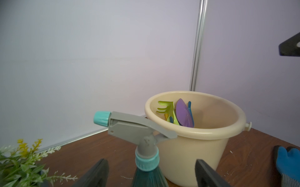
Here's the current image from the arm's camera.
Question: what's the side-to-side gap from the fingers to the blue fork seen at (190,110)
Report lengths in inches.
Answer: 4.9 inches right.

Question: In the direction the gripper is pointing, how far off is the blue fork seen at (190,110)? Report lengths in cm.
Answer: 21.9 centimeters.

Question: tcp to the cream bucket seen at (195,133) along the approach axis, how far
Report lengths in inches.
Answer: 2.6 inches.

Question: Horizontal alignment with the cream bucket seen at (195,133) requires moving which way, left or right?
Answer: Right.

